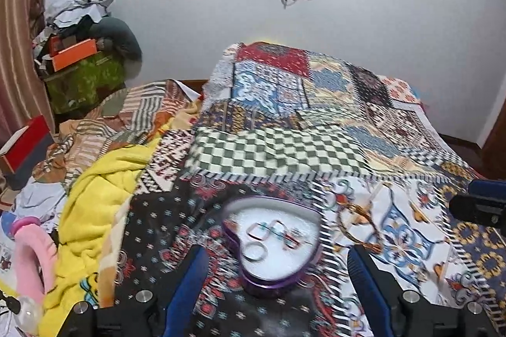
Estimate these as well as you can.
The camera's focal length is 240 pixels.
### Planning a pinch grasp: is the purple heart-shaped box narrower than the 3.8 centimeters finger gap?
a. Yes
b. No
b. No

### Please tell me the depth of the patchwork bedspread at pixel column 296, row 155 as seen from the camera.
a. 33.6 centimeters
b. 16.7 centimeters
a. 33.6 centimeters

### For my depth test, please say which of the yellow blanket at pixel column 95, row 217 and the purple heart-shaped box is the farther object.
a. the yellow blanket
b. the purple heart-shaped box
a. the yellow blanket

